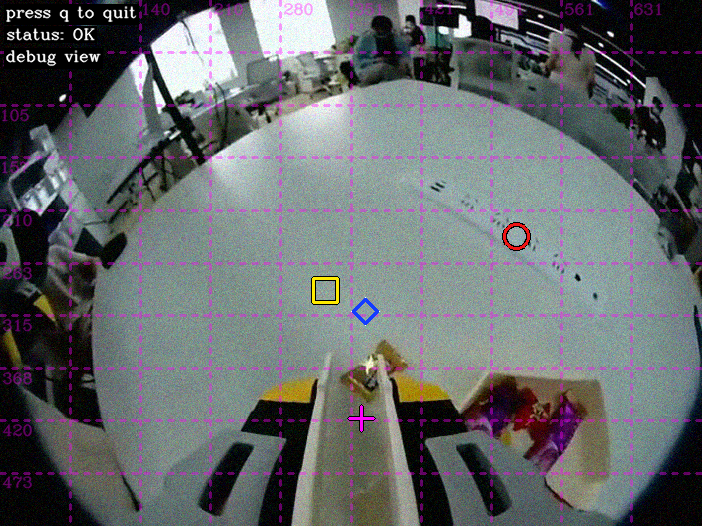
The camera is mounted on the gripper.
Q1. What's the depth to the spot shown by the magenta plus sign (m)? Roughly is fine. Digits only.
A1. 0.14

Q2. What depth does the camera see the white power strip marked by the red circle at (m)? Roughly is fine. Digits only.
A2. 0.20

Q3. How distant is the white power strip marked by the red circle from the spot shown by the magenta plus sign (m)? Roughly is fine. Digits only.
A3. 0.23

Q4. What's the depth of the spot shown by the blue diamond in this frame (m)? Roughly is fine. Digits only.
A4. 0.18

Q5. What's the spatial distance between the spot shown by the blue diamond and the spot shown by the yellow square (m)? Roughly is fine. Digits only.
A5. 0.04

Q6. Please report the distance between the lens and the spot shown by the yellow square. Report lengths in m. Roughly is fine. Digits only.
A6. 0.20

